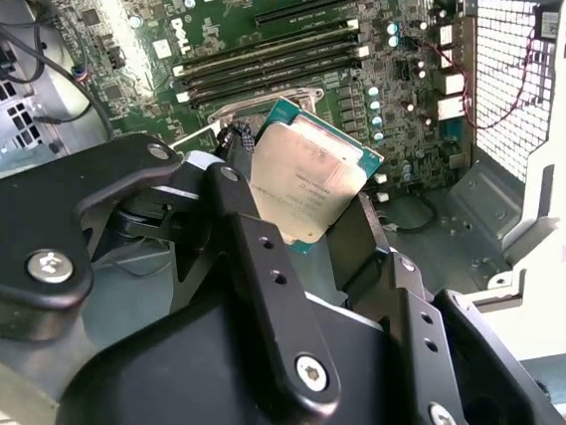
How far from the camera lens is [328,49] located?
31.9 centimetres

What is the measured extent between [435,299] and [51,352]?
10.5 centimetres

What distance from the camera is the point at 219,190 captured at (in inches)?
4.12

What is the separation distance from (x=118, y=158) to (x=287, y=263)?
1.90 inches

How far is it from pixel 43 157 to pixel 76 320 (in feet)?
1.12

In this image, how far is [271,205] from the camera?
0.16 meters

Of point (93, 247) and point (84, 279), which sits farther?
point (93, 247)

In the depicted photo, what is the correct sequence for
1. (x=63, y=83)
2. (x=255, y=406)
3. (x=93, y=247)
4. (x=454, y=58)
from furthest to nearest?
(x=63, y=83)
(x=454, y=58)
(x=93, y=247)
(x=255, y=406)

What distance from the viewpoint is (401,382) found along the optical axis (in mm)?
79

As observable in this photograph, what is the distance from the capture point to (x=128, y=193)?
0.303 ft

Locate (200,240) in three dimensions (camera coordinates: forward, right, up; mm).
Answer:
(114, -24, -8)

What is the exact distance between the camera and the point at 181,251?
11.4cm

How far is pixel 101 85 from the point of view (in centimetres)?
32.7

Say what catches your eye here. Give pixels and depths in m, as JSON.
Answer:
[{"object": "cpu", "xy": [304, 187], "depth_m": 0.152}]

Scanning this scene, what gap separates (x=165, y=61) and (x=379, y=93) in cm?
18.2

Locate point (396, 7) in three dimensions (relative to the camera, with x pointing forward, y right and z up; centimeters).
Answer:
(30.7, 8.8, 16.0)

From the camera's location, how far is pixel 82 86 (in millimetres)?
318

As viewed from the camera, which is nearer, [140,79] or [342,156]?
[342,156]
